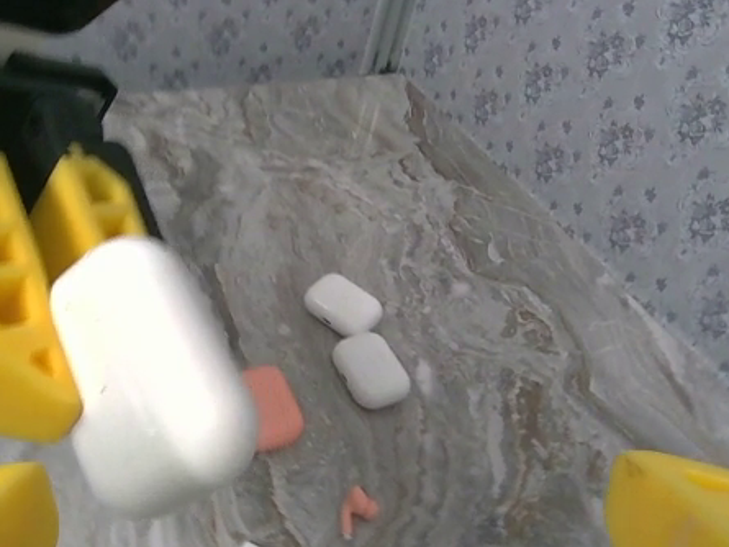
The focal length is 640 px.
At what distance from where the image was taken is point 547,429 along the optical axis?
0.49m

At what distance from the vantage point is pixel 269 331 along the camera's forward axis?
0.50 meters

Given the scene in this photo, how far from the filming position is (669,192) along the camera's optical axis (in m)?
0.60

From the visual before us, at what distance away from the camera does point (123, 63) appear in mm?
725

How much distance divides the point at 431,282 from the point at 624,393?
0.18 meters

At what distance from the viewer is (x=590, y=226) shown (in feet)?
2.24

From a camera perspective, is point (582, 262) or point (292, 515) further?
point (582, 262)

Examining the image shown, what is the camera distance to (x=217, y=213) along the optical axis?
0.58 metres

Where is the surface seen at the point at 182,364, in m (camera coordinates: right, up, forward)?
(-0.037, -0.019, 0.130)

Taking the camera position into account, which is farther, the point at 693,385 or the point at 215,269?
the point at 693,385

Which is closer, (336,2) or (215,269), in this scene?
(215,269)

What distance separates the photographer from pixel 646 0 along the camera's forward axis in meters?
0.58

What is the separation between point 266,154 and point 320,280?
20.3cm

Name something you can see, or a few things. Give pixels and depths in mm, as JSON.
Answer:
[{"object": "red earbud", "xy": [359, 505], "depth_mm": 402}]

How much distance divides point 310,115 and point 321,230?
7.92 inches

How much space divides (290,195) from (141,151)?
0.511ft

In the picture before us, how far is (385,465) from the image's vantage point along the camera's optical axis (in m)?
0.44

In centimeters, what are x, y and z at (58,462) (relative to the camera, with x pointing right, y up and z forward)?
(-18.7, -11.6, 38.3)
